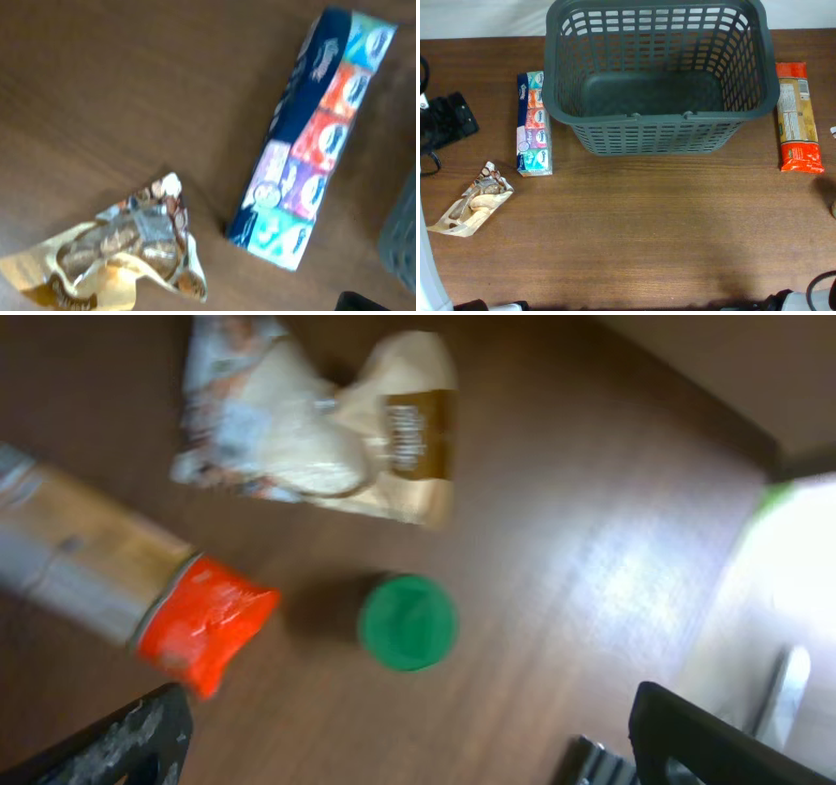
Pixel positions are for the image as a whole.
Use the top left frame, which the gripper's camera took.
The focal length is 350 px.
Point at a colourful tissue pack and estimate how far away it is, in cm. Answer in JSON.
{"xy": [312, 138], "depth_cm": 34.7}
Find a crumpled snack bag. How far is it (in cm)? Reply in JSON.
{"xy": [113, 256], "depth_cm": 36.1}
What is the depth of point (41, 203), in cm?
41.0
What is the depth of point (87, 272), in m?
0.357
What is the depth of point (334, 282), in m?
0.393
